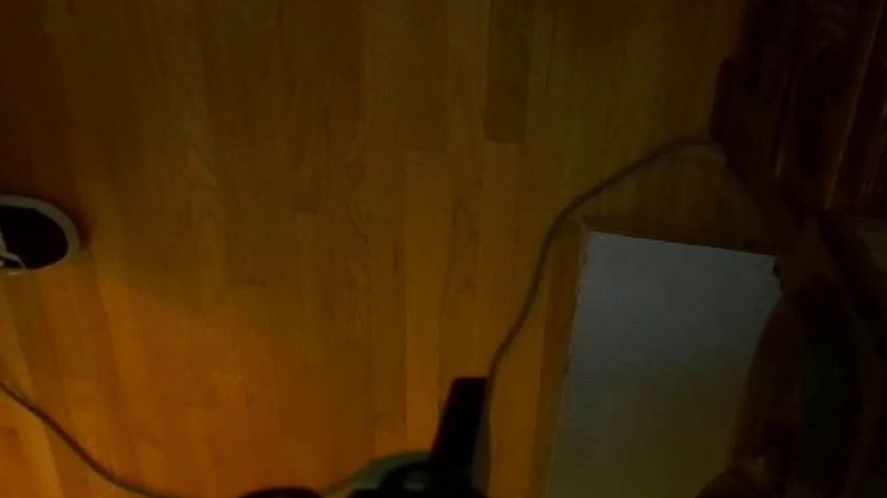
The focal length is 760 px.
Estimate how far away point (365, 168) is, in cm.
109.5
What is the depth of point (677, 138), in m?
1.030
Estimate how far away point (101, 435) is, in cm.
141.0
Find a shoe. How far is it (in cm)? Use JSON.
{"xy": [17, 234], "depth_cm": 117.0}
